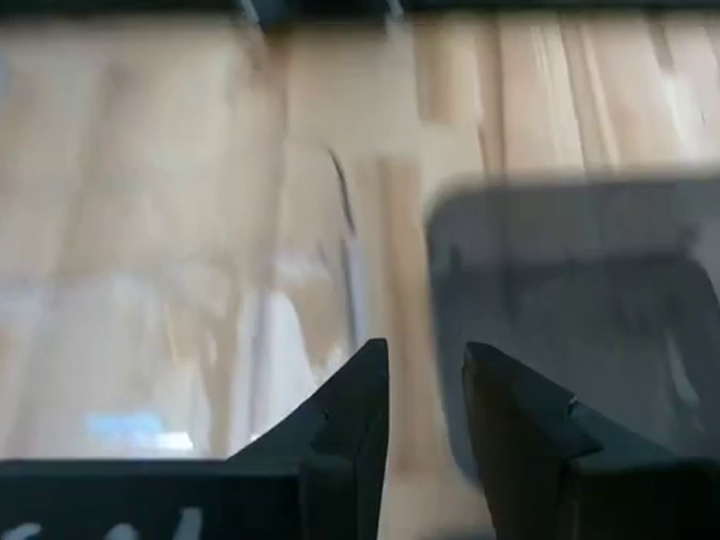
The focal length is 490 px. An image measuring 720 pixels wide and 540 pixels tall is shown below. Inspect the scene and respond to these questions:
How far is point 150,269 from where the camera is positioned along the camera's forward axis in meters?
0.305

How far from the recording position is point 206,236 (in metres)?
0.312

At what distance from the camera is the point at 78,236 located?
0.317m

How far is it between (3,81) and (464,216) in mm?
349

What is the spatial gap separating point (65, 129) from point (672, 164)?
419mm

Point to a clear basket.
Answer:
(209,300)

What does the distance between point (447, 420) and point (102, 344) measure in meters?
0.202

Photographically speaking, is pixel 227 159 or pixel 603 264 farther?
pixel 227 159

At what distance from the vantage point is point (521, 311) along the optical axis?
0.922 ft

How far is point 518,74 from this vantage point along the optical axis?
1.143 ft

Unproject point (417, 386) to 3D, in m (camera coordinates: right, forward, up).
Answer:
(0.032, 0.268, -0.065)

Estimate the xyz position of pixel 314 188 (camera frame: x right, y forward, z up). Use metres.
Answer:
(-0.029, 0.320, 0.053)

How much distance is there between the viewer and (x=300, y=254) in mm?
303

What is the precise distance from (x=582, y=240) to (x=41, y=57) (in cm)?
41.1

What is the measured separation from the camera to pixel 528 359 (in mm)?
270

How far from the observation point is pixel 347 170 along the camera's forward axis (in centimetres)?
32.5

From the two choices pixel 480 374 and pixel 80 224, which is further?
pixel 80 224

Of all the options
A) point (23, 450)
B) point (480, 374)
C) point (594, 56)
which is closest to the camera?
point (480, 374)

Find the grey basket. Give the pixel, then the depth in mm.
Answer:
(629, 314), 277 mm
